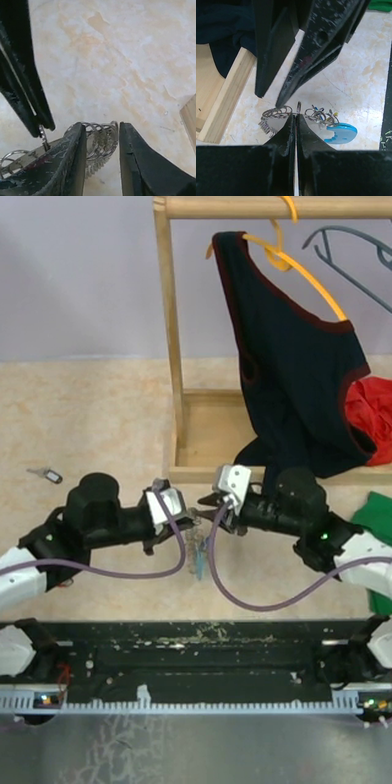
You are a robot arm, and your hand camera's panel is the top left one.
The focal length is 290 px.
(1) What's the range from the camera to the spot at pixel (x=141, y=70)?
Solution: 40.0 cm.
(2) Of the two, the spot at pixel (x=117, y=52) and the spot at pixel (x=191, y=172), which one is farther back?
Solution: The spot at pixel (x=117, y=52).
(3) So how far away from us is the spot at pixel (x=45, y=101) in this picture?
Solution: 13.8 cm.
